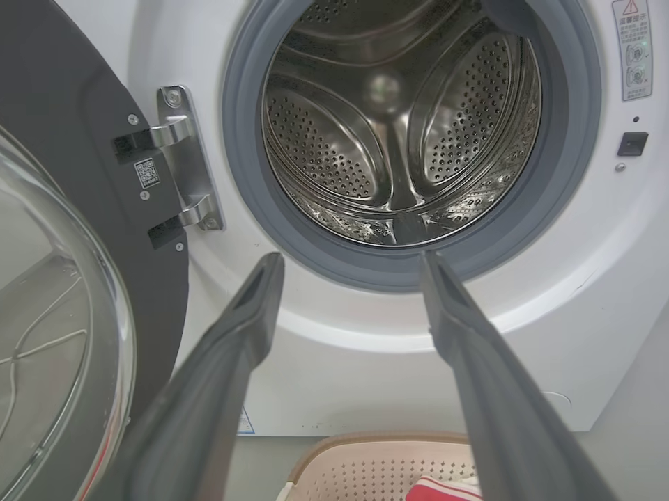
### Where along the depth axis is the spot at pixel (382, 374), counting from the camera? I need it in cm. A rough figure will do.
46 cm.

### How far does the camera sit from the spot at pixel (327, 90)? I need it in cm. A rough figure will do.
64 cm.

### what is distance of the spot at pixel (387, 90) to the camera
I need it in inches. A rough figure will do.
25 in.

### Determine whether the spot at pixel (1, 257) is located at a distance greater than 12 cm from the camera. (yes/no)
Yes.

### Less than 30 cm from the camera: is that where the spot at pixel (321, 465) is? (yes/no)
No.

